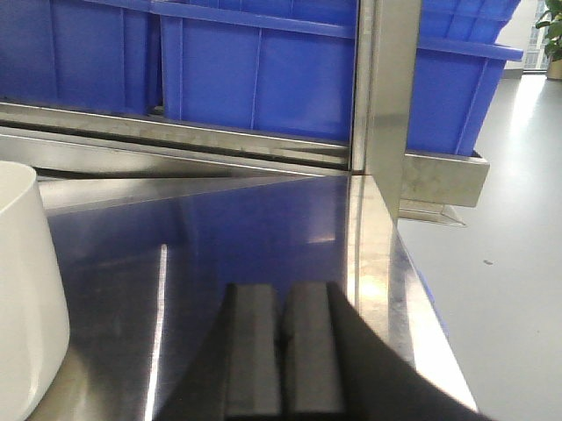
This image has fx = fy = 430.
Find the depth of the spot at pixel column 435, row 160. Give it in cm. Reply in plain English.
Looking through the camera, the spot at pixel column 435, row 160 is about 55.1 cm away.
